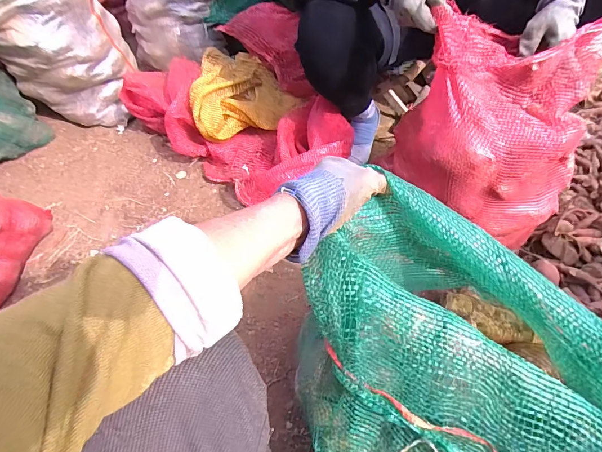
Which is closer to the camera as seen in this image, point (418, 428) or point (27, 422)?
point (27, 422)

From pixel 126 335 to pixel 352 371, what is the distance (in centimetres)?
22.9

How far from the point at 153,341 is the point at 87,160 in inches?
37.53

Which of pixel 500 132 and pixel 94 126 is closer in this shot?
pixel 500 132

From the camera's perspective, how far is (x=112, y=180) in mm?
960

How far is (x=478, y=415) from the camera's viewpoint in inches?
12.15

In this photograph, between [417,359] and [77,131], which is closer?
[417,359]

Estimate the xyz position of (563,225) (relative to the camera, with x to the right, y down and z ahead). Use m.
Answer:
(0.558, -0.002, 0.735)

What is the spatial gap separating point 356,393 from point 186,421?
174mm

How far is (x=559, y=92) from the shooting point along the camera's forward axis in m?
0.57

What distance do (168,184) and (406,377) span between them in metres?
0.80

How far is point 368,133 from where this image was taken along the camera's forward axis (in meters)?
0.96

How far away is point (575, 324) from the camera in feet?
1.02

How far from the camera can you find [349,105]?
821 millimetres

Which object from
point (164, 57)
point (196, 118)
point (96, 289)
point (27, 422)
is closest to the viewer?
point (27, 422)

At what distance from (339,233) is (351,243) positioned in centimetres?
2.3

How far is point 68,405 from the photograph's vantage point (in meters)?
0.19

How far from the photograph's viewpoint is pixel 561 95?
56.4 centimetres

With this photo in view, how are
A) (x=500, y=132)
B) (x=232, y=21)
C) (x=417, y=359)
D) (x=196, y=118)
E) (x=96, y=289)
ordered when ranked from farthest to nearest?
(x=232, y=21)
(x=196, y=118)
(x=500, y=132)
(x=417, y=359)
(x=96, y=289)

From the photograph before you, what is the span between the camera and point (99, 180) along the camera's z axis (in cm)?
96.2

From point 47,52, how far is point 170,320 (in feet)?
2.98

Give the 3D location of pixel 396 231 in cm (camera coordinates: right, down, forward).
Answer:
(11.0, 0.6, 41.2)

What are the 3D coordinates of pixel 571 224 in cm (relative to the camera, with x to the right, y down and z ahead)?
(57.7, -0.3, 73.7)
